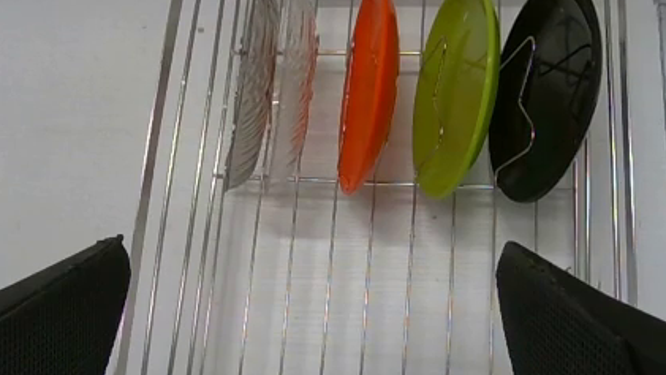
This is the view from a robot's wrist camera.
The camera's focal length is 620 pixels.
Would the black plate at 560,89 have to move leftward in the picture to reach its centre? yes
If air were blown at the black plate at 560,89 from the outside inward toward the photo's middle, which way would the black plate at 560,89 be pushed, left or right? left
